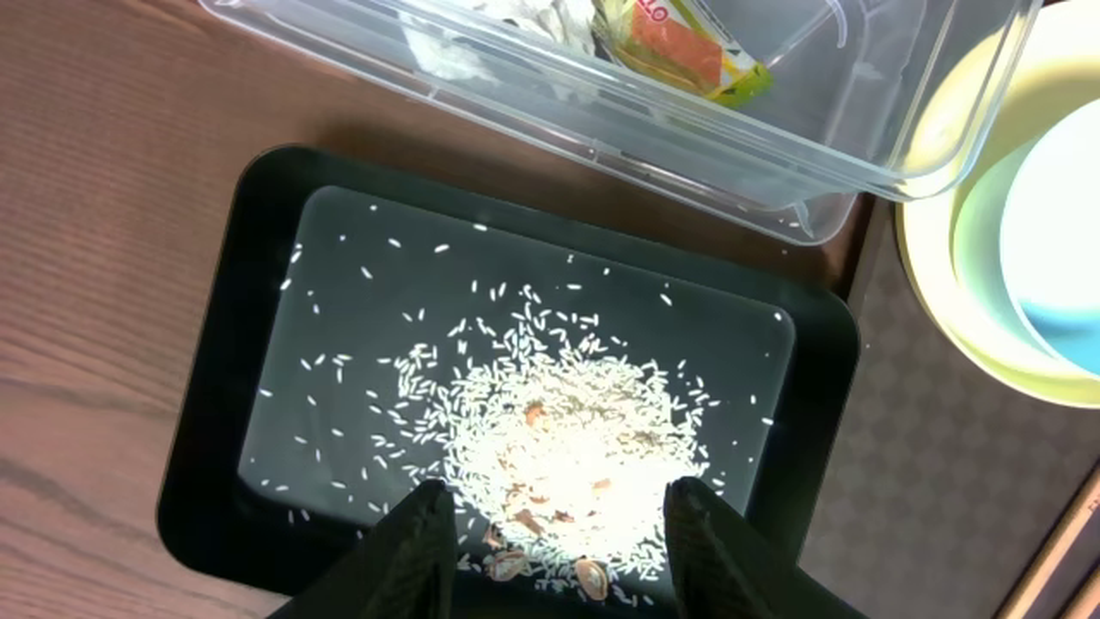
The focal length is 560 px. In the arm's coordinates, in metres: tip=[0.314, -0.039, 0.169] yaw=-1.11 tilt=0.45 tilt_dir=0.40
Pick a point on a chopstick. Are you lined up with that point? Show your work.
Chopstick: at (1056, 540)
Spot straight below the gripper: (540, 376)
Gap right in the picture: about 0.255 m
Gap up in the picture: about -0.080 m
Picture right, in the arm's axes = (cos(yaw), sin(yaw)) = (cos(-1.11), sin(-1.11)) = (0.445, -0.896)
Picture up, in the arm's axes = (-sin(yaw), cos(yaw)) = (0.896, 0.445)
Move = gap right * picture right + gap up * picture up = 0.255 * (0.445, -0.896) + (-0.080) * (0.896, 0.445) = (0.042, -0.264) m
Goal = tip + move = (0.314, -0.039) + (0.042, -0.264) = (0.356, -0.303) m
Length of the move = sqrt(0.042^2 + (-0.264)^2) = 0.267 m
Lined up (within 0.02 m)? 0.267 >= 0.02, so no
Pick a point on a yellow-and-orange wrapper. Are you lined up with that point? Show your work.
Yellow-and-orange wrapper: at (666, 40)
Spot straight below the gripper: (540, 376)
Gap right in the picture: about 0.055 m
Gap up in the picture: about 0.154 m
Picture right, in the arm's axes = (cos(yaw), sin(yaw)) = (cos(-1.11), sin(-1.11)) = (0.445, -0.896)
Picture up, in the arm's axes = (-sin(yaw), cos(yaw)) = (0.896, 0.445)
Move = gap right * picture right + gap up * picture up = 0.055 * (0.445, -0.896) + 0.154 * (0.896, 0.445) = (0.162, 0.019) m
Goal = tip + move = (0.314, -0.039) + (0.162, 0.019) = (0.476, -0.020) m
Length of the move = sqrt(0.162^2 + 0.019^2) = 0.163 m
Lined up (within 0.02 m)? 0.163 >= 0.02, so no
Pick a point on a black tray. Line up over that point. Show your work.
Black tray: at (231, 539)
Spot straight below the gripper: (540, 376)
Gap right in the picture: about -0.146 m
Gap up in the picture: about -0.077 m
Picture right, in the arm's axes = (cos(yaw), sin(yaw)) = (cos(-1.11), sin(-1.11)) = (0.445, -0.896)
Picture up, in the arm's axes = (-sin(yaw), cos(yaw)) = (0.896, 0.445)
Move = gap right * picture right + gap up * picture up = -0.146 * (0.445, -0.896) + (-0.077) * (0.896, 0.445) = (-0.134, 0.097) m
Goal = tip + move = (0.314, -0.039) + (-0.134, 0.097) = (0.180, 0.058) m
Length of the move = sqrt((-0.134)^2 + 0.097^2) = 0.165 m
Lined up before the move (within 0.02 m)? 0.165 >= 0.02, so no
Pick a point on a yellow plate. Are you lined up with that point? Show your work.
Yellow plate: at (1056, 79)
Spot straight below the gripper: (540, 376)
Gap right in the picture: about 0.243 m
Gap up in the picture: about 0.143 m
Picture right, in the arm's axes = (cos(yaw), sin(yaw)) = (cos(-1.11), sin(-1.11)) = (0.445, -0.896)
Picture up, in the arm's axes = (-sin(yaw), cos(yaw)) = (0.896, 0.445)
Move = gap right * picture right + gap up * picture up = 0.243 * (0.445, -0.896) + 0.143 * (0.896, 0.445) = (0.236, -0.154) m
Goal = tip + move = (0.314, -0.039) + (0.236, -0.154) = (0.550, -0.193) m
Length of the move = sqrt(0.236^2 + (-0.154)^2) = 0.282 m
Lined up (within 0.02 m)? 0.282 >= 0.02, so no
